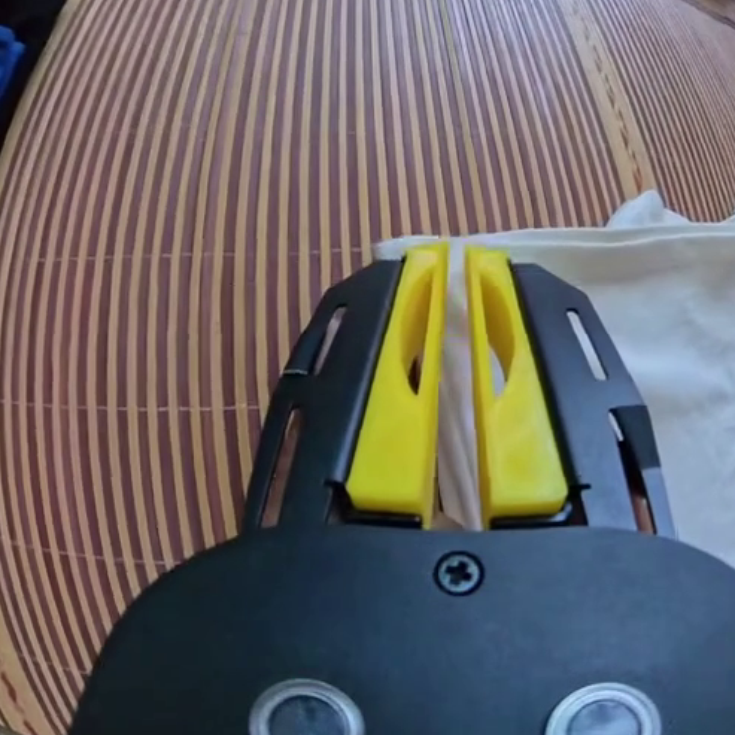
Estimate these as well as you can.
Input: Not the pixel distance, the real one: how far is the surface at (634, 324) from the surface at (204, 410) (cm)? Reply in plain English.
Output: They're about 27.8 cm apart.
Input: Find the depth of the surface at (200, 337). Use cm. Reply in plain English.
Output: It's about 22.9 cm away.
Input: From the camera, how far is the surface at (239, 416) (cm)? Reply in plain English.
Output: About 23.1 cm from the camera.
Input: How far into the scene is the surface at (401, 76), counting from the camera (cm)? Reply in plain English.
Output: Somewhere near 25.4 cm.
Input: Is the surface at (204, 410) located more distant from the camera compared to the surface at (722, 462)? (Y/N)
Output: N
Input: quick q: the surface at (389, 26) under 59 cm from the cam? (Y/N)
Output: Y
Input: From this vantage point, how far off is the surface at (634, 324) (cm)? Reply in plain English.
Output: Close to 25.3 cm.
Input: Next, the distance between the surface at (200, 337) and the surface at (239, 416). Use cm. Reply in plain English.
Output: Straight line: 4.8 cm.
